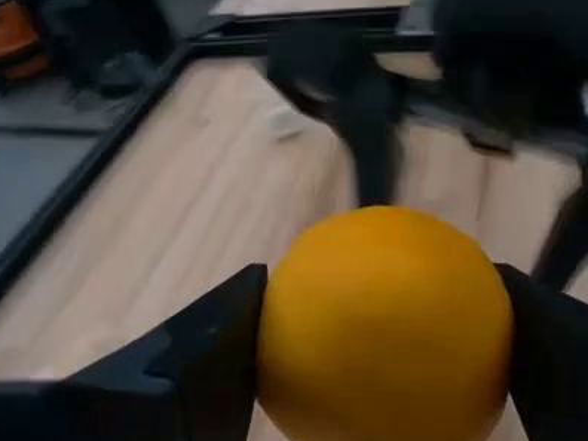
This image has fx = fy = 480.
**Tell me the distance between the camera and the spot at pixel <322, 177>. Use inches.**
17.2

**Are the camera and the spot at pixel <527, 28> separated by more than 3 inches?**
yes

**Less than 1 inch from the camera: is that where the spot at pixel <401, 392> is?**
no

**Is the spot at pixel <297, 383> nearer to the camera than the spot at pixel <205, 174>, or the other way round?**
spot at pixel <297, 383>

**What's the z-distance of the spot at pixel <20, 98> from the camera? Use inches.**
101.5

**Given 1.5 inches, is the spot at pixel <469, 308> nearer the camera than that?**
no

